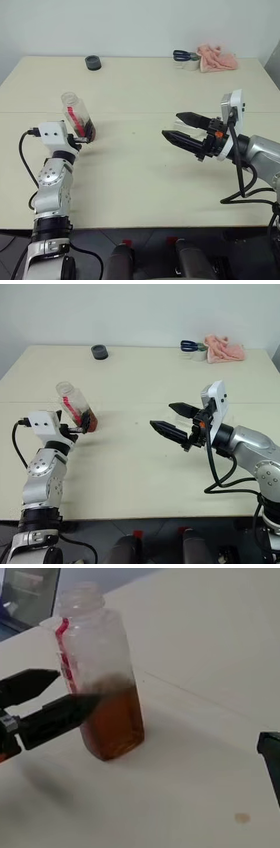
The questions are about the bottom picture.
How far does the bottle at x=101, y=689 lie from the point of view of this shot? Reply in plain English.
The camera is separated from the bottle at x=101, y=689 by 38.3cm.
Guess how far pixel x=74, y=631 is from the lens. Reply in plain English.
The range from the camera to pixel x=74, y=631 is 35.8cm.
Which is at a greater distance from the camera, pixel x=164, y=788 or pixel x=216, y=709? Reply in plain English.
In this photo, of pixel x=164, y=788 and pixel x=216, y=709, the more distant one is pixel x=216, y=709.
